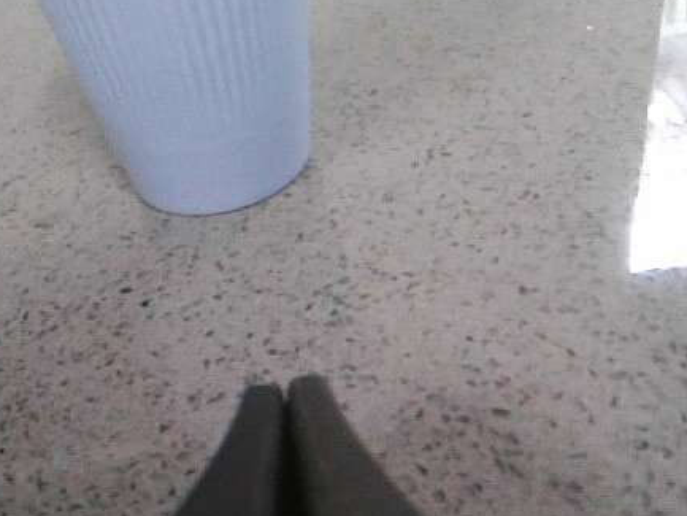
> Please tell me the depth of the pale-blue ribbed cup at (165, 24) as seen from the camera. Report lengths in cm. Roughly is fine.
17 cm
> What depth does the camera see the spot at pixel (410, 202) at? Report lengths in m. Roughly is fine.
0.22 m
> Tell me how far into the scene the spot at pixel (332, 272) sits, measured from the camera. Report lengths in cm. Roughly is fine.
20 cm
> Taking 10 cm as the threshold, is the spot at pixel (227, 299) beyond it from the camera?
yes
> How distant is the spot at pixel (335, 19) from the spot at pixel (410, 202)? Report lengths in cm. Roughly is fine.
14 cm
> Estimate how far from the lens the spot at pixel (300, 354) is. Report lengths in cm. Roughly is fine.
18 cm
